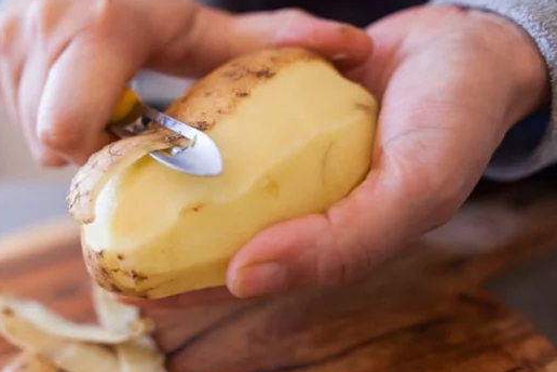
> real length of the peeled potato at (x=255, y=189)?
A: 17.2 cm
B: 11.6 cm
B
